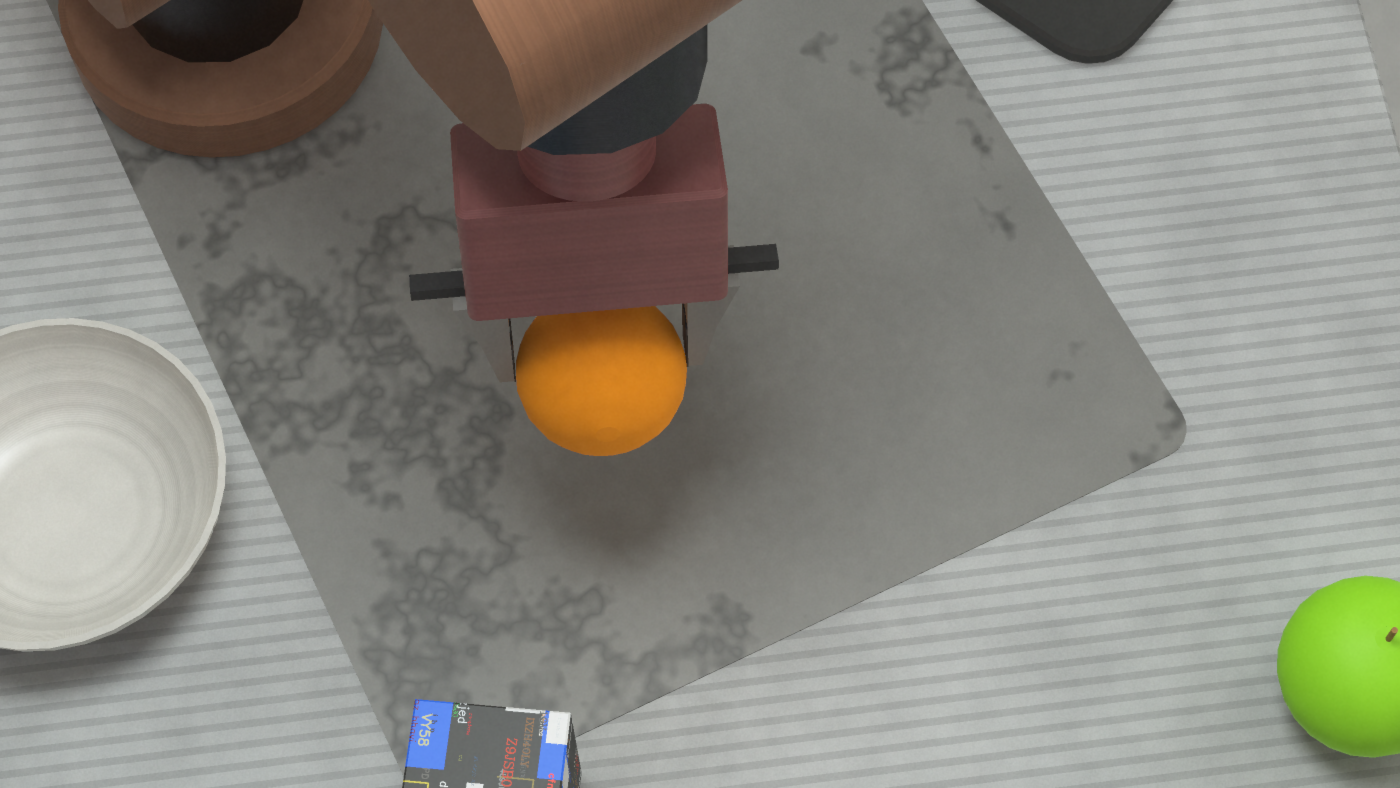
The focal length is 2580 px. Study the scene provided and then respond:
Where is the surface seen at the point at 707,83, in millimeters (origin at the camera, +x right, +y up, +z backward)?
(3, 141, -1171)

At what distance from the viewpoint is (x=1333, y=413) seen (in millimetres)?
1101

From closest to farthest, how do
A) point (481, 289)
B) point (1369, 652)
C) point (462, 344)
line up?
point (481, 289) < point (1369, 652) < point (462, 344)

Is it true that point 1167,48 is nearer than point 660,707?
No

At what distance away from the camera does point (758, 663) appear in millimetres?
1057

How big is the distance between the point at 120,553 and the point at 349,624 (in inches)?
3.99

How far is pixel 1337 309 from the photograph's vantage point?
112.2cm

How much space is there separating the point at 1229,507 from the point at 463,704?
1.111 ft

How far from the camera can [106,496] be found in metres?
1.086

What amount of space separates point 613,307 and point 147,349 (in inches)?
9.88

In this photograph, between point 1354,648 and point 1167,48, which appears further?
point 1167,48

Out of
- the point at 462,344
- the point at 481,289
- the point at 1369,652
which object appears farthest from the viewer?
the point at 462,344

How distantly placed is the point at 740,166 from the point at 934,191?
8.7 centimetres

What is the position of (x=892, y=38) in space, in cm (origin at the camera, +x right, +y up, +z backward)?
(8.8, 16.2, -118.0)

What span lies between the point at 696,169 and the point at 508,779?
0.239m

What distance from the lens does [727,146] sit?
3.797ft

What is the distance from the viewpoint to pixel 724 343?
43.96 inches

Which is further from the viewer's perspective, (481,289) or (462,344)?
(462,344)

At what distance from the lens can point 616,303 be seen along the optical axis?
92.2cm

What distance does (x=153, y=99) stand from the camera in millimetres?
1130

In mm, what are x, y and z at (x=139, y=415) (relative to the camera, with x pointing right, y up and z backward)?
(-237, -9, -1094)

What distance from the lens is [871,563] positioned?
1074 mm

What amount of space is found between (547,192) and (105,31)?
0.352m
